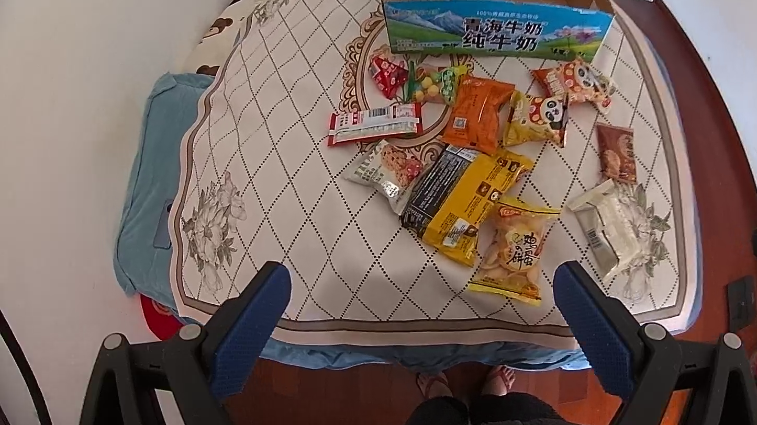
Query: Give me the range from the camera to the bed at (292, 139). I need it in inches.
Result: Roughly 17.7 inches
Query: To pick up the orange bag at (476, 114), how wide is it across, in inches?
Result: Roughly 2.6 inches
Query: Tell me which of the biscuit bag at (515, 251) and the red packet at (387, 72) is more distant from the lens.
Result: The red packet
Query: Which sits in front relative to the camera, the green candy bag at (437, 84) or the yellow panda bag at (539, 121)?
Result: The yellow panda bag
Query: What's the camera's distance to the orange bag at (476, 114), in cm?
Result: Roughly 41.0 centimeters
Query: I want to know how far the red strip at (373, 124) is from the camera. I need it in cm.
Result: Roughly 44.2 centimeters
